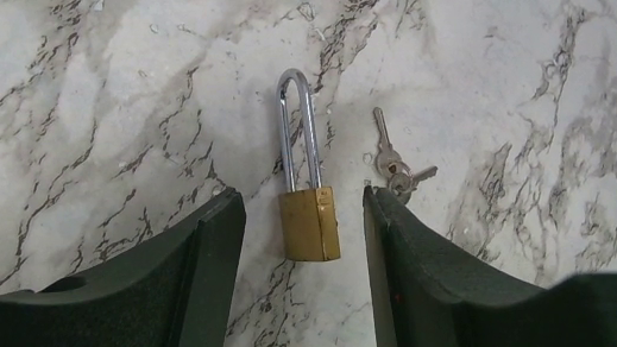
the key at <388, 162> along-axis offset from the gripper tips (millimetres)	50
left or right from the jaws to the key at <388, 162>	right
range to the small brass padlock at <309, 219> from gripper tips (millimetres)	25
